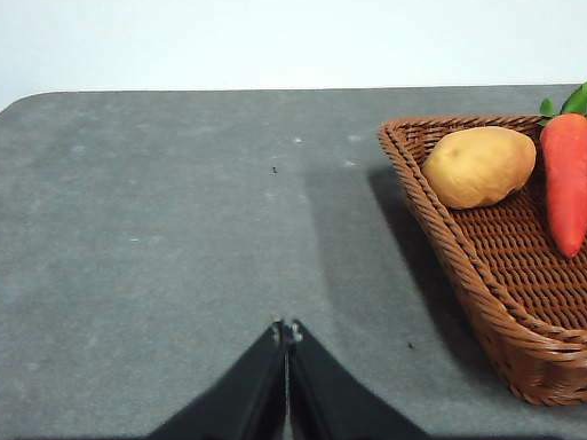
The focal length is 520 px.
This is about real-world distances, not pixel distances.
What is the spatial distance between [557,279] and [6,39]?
70.3 cm

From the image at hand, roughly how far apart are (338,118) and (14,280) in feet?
1.36

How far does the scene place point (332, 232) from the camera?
0.41m

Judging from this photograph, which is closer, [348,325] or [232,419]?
[232,419]

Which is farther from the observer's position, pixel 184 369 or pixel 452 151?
pixel 452 151

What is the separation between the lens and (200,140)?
0.58m

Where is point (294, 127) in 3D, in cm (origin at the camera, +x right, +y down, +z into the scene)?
(0.1, -10.8, 61.4)

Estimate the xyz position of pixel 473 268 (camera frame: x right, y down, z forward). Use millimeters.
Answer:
(94, 26, 274)

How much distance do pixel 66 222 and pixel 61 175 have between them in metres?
0.09

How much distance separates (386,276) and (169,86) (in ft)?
1.62

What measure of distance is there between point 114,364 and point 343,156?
0.33 meters

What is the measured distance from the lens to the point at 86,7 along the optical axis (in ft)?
2.21

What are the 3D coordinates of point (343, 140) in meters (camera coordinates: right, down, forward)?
(0.056, -0.089, 0.582)

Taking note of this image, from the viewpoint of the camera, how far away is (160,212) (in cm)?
43.4

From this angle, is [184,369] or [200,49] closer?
[184,369]

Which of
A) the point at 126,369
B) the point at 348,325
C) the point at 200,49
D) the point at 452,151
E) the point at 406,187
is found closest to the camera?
the point at 126,369

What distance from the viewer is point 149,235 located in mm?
403

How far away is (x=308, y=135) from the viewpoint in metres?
0.59

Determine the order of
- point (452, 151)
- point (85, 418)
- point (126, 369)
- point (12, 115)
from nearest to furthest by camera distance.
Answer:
1. point (85, 418)
2. point (126, 369)
3. point (452, 151)
4. point (12, 115)

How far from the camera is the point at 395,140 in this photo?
41.8 centimetres

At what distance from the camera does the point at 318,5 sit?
694 millimetres

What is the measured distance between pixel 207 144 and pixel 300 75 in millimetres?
236

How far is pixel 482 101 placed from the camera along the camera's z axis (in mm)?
703
